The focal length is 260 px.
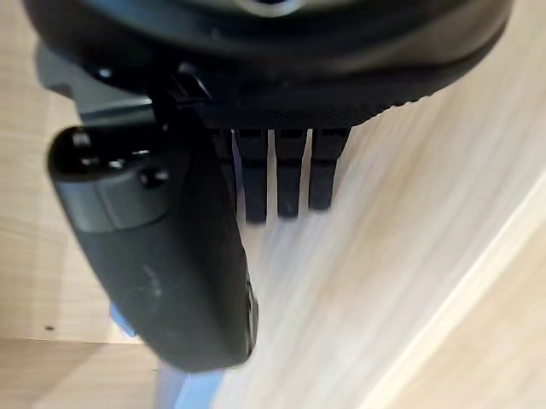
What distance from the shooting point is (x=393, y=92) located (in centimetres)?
5.4

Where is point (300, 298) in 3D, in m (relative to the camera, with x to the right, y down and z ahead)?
(0.015, 0.060, 0.167)

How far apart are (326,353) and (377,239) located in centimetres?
7.7

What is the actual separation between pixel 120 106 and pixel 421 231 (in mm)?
114

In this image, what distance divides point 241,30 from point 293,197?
107mm

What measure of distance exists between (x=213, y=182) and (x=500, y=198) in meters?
0.099

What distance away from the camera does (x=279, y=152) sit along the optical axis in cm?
11.8

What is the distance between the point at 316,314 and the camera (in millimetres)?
156

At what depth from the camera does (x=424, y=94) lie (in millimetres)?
56

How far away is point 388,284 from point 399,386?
52 mm

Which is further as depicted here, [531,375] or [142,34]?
[531,375]

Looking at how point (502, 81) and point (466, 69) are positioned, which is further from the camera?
point (502, 81)

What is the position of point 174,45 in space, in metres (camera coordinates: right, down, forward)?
(-0.017, -0.027, 0.043)

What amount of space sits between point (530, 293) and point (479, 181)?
0.053 metres

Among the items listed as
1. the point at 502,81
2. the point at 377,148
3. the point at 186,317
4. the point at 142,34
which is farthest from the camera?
the point at 377,148

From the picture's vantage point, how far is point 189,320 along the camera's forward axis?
63 mm

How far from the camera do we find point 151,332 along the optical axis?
0.064m

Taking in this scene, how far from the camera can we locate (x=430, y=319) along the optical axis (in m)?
0.108

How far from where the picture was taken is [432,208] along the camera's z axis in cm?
10.7

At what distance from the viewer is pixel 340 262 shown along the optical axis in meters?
0.143

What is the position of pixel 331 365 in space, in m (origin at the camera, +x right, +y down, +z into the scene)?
(0.031, 0.091, 0.147)

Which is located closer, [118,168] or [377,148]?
[118,168]

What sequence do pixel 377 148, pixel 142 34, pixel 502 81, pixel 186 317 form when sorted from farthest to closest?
1. pixel 377 148
2. pixel 502 81
3. pixel 186 317
4. pixel 142 34
